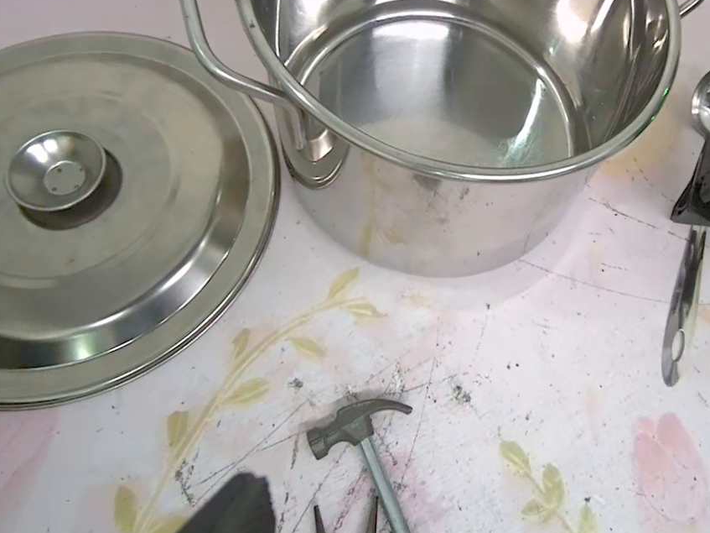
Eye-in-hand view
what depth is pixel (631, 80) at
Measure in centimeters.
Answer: It's roughly 34.2 cm from the lens.
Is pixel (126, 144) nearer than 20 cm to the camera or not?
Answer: no
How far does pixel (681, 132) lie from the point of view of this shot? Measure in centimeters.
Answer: Somewhere near 46.4 cm.
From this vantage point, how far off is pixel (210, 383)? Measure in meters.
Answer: Approximately 0.410 m.
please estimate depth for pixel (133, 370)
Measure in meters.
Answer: The camera is 0.411 m from pixel (133, 370).
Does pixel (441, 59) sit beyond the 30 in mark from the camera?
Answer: no
